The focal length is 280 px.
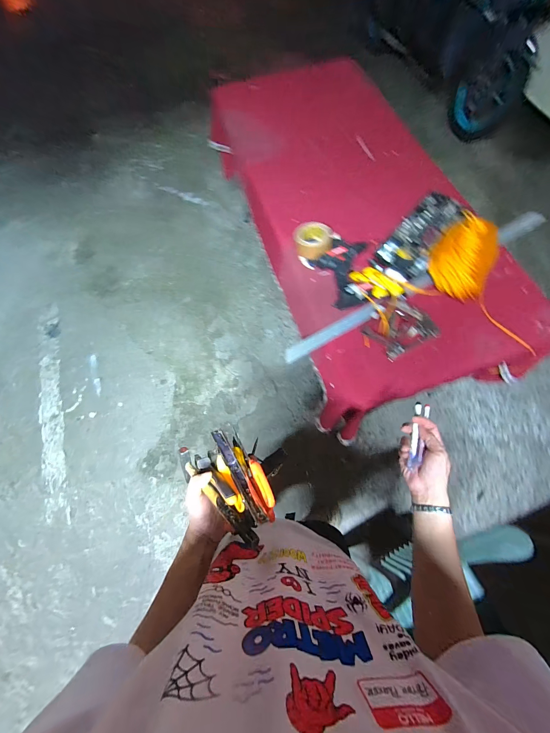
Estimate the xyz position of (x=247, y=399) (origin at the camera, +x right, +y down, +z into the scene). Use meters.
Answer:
(-0.147, 0.177, 1.516)

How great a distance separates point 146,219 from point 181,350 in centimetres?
113.2

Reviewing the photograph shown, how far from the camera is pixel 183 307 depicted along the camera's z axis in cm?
171.7

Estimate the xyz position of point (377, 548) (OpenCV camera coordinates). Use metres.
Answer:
(0.460, 0.818, 1.271)

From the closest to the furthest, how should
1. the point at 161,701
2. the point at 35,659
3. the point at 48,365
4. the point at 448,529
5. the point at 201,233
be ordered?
the point at 161,701 < the point at 448,529 < the point at 35,659 < the point at 48,365 < the point at 201,233

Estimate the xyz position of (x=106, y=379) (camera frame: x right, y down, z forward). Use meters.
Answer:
(-0.934, 0.070, 1.569)

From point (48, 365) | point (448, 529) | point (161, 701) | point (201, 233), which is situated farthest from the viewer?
point (201, 233)

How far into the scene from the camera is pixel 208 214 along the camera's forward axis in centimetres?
200.8

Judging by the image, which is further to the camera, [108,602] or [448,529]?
[108,602]

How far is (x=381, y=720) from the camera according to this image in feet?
0.676

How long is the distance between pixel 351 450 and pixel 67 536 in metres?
1.413

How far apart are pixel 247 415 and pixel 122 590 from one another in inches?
36.49

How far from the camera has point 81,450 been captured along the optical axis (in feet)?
4.695

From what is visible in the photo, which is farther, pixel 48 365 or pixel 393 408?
pixel 48 365

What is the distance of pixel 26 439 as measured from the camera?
1.493 metres

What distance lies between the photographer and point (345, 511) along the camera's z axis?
1.336m

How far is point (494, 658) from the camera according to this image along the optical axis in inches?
13.19

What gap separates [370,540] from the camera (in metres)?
1.289

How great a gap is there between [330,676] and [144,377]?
5.085ft

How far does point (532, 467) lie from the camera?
54.79 inches

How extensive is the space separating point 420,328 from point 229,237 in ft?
4.929

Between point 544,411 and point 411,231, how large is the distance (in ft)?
4.309

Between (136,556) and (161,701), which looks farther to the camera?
(136,556)
